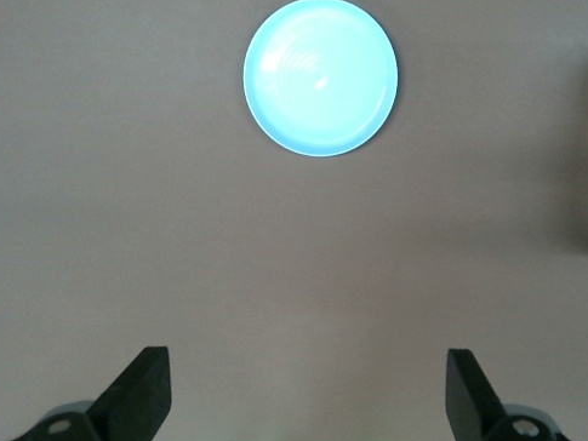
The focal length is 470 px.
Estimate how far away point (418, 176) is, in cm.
59.6
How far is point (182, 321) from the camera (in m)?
0.664
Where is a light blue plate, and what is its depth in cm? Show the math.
Position in the image: (321, 68)
Edges: (244, 76), (397, 76)
Size in the image = 397 - 244 = 153 px
True size: about 18.6 cm
Distance from the camera = focal length * true size / size in the image = 470 * 18.6 / 153 = 57.1 cm
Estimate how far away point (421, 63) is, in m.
0.569
